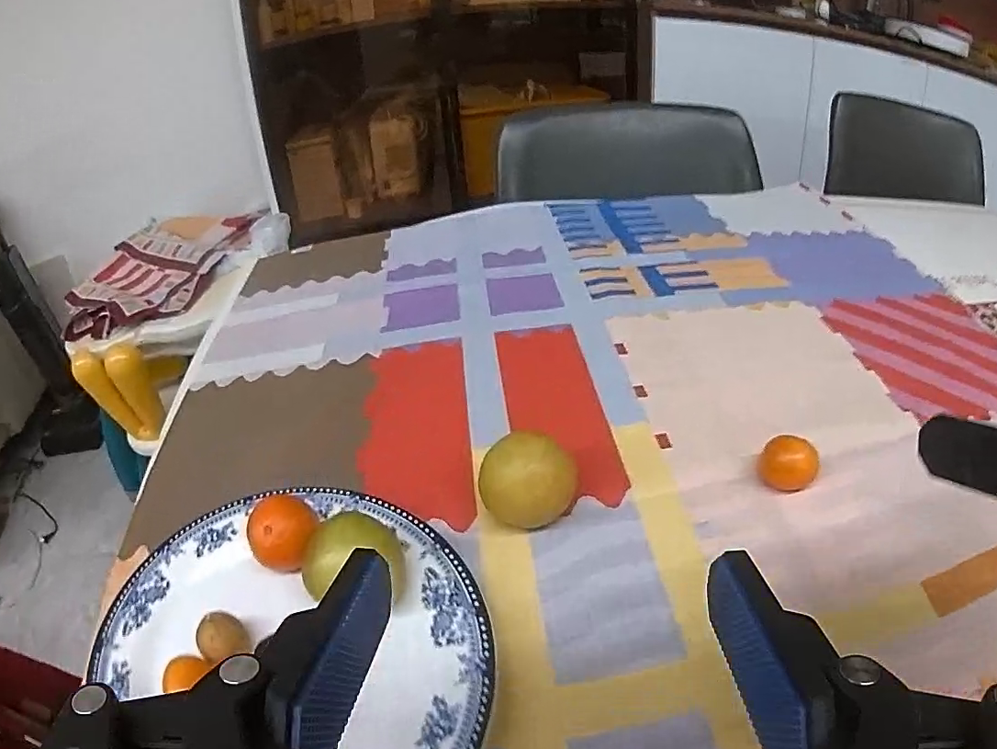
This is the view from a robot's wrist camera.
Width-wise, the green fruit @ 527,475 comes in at 4.8 cm.
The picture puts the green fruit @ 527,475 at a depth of 26.9 cm.
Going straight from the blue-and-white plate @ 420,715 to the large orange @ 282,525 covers 11.5 cm.
